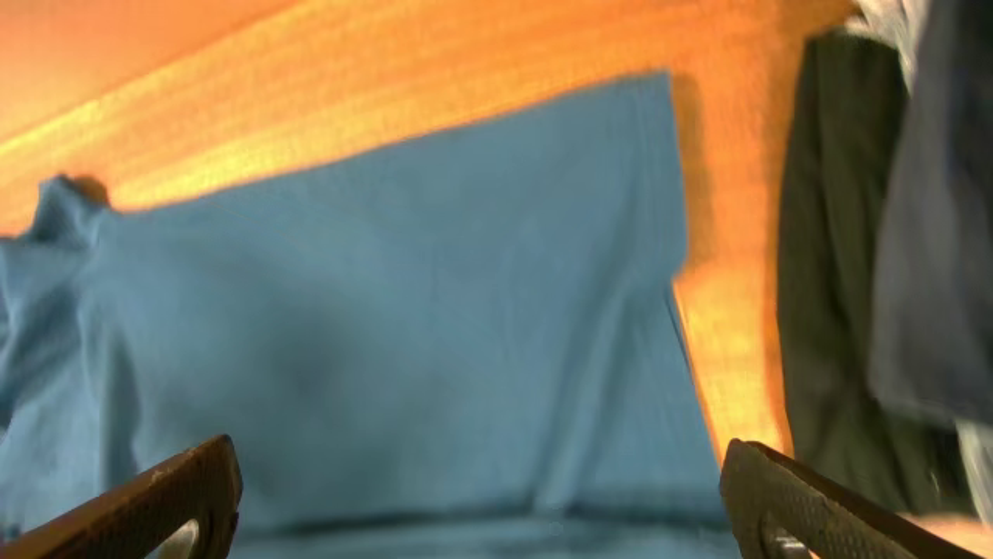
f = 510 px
(1) Relative to the gripper, is the blue garment @ 391,312 on the left? Yes or no?
Solution: Yes
(2) Relative to the gripper, is the dark garment @ 885,455 on the left? Yes or no?
Solution: No
(3) Would the blue garment @ 391,312 remain out ahead of the end effector after it moves 10 centimeters forward? Yes or no?
Solution: Yes
(4) Distance the end effector must still advance to come level with the dark garment @ 885,455 in cm? Roughly is fine.
Solution: 11 centimeters
